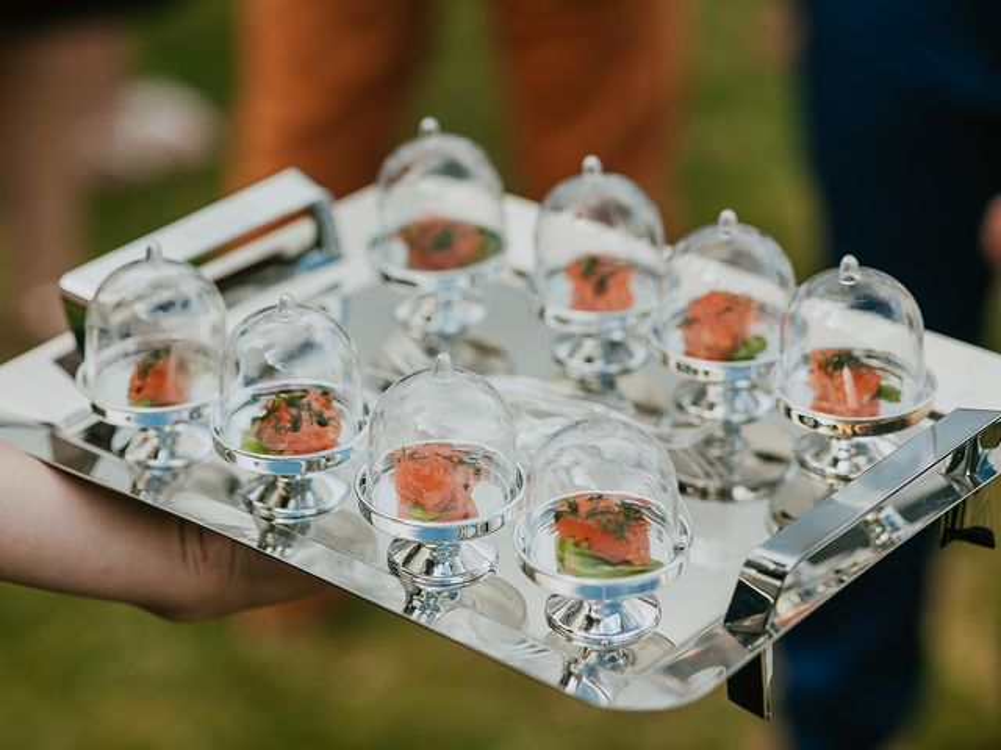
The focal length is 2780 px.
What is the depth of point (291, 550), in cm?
109.6
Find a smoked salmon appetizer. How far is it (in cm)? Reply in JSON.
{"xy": [602, 538], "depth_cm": 106.3}
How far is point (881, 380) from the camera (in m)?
1.165
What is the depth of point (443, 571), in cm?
108.0
